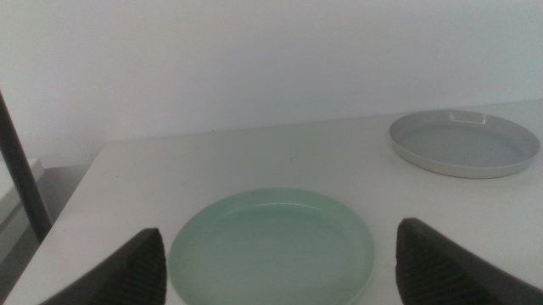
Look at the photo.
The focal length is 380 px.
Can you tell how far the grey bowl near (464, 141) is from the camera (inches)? 22.4 inches.
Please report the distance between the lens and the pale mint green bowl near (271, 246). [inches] 14.9 inches.
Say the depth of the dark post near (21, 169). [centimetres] 40.7 centimetres.
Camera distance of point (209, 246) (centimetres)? 38.3 centimetres.
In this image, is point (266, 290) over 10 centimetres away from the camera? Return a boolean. True
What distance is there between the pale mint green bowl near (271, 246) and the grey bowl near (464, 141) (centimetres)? 35.7 centimetres.
